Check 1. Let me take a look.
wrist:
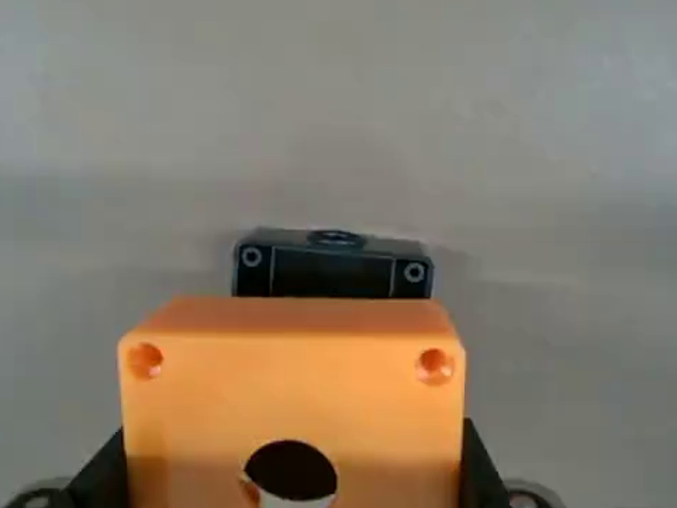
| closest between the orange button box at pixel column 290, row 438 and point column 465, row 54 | the orange button box at pixel column 290, row 438 |
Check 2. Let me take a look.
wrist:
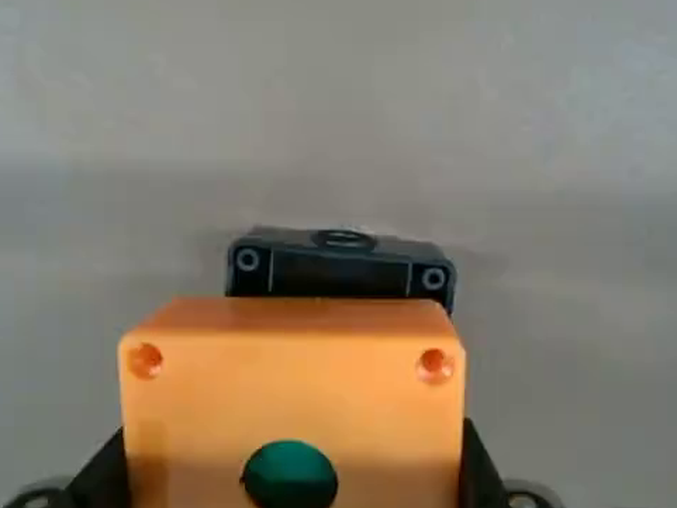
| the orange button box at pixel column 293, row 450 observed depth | 121 millimetres |
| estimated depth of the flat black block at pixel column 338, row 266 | 164 millimetres |
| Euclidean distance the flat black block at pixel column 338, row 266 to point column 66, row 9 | 128 millimetres |
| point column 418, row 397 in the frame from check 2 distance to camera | 118 millimetres |
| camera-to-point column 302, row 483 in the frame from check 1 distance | 130 millimetres |
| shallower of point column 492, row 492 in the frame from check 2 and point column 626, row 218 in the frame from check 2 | point column 492, row 492 in the frame from check 2 |
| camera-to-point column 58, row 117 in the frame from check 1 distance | 213 millimetres |
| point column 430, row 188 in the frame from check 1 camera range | 213 millimetres |
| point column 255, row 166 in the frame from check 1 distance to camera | 214 millimetres |
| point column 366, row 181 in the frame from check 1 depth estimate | 214 millimetres |
